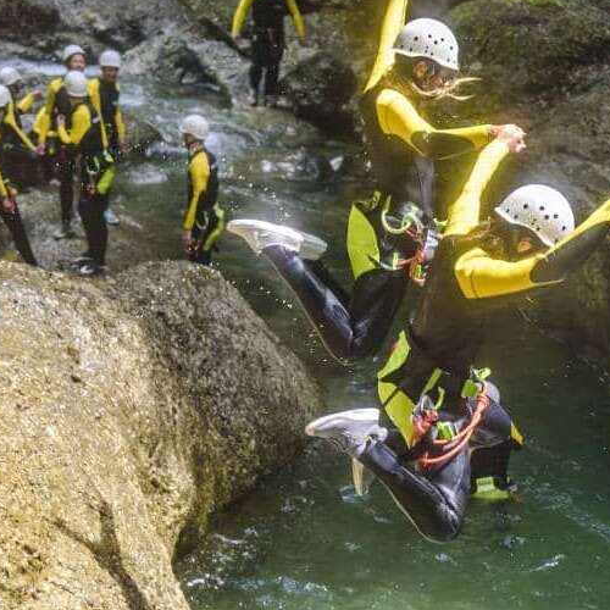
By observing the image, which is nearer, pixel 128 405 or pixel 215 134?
pixel 128 405

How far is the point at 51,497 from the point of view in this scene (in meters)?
4.13

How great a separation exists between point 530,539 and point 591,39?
23.5 ft

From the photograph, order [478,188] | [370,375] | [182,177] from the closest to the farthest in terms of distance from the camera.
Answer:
[478,188], [370,375], [182,177]

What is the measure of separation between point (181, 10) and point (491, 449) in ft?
46.9

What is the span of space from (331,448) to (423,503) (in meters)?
2.65

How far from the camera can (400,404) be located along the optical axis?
5094 mm

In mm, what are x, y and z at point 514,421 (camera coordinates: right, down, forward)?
(1902, 1059, 8144)

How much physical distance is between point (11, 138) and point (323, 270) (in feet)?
19.0

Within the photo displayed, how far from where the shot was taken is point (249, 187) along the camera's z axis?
13.4 metres

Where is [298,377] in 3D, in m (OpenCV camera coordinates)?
(-0.06, 0.61, 7.59)

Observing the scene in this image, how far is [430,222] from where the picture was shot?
213 inches

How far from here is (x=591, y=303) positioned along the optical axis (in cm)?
898

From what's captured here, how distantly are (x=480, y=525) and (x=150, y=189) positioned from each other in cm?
787

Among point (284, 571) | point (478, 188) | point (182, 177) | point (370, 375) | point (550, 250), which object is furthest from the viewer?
point (182, 177)

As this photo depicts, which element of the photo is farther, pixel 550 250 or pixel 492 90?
pixel 492 90

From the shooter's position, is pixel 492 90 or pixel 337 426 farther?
pixel 492 90

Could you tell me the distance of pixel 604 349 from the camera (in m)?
8.99

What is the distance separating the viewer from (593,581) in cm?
619

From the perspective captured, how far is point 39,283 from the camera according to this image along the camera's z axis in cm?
579

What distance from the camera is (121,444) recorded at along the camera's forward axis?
513 cm

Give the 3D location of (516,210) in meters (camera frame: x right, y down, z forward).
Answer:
(1.05, -0.47, 4.43)

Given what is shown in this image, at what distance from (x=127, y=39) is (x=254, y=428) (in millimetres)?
13288
